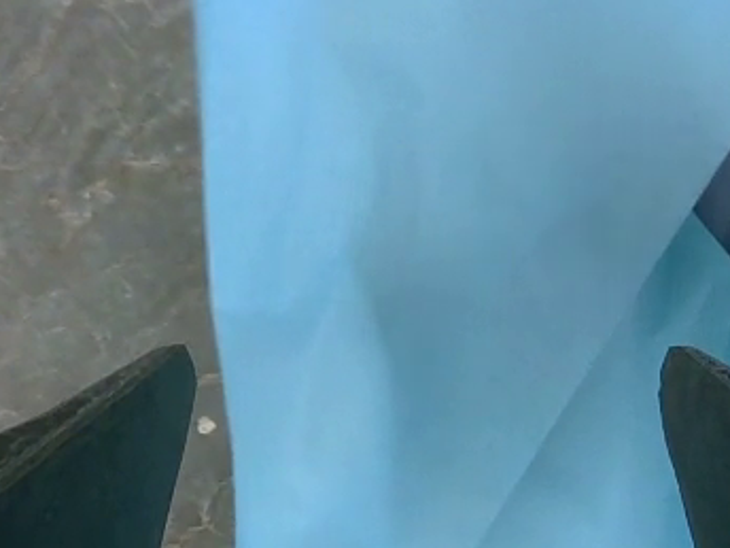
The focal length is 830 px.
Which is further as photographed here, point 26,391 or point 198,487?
point 26,391

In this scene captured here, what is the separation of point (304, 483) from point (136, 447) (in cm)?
9.0

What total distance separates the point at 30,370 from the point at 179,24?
5.84 inches

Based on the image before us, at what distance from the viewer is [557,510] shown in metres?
0.253

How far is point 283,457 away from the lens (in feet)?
0.701

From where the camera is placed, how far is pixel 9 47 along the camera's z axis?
345 millimetres

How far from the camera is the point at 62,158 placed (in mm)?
336

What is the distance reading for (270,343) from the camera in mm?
221

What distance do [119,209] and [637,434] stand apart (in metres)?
0.207

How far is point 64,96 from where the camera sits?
33.6 centimetres

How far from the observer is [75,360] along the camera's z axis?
0.333 m

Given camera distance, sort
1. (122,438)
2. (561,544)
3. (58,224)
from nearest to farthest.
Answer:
(122,438)
(561,544)
(58,224)

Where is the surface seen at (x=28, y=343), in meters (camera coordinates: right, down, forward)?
(-0.133, 0.027, 0.341)

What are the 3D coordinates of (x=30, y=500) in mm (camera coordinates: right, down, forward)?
(-36, 25, 95)

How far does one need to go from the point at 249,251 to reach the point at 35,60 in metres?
0.170

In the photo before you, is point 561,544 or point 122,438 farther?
point 561,544

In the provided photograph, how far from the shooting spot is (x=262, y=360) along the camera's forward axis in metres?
0.221

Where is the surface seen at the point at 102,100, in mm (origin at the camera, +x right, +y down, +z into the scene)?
(-101, -67, 329)

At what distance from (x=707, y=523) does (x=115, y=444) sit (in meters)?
0.087

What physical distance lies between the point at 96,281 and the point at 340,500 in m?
0.166

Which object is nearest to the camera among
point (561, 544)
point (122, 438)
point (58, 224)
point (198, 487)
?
point (122, 438)

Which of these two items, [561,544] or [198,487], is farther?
[198,487]

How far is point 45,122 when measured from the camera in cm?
33.9
